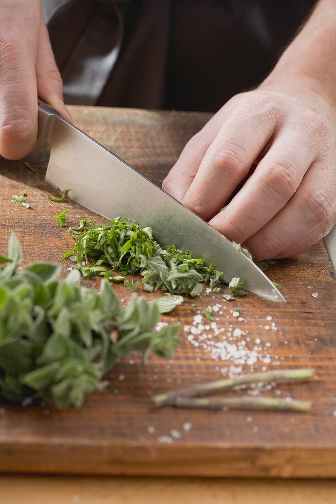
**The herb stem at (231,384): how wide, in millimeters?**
5 mm

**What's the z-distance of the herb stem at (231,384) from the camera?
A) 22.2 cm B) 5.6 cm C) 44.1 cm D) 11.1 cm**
C) 44.1 cm

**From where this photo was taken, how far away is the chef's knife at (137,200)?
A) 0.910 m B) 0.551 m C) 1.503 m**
B) 0.551 m

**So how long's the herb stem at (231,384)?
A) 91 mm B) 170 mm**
A) 91 mm

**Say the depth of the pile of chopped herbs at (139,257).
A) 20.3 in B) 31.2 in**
A) 20.3 in

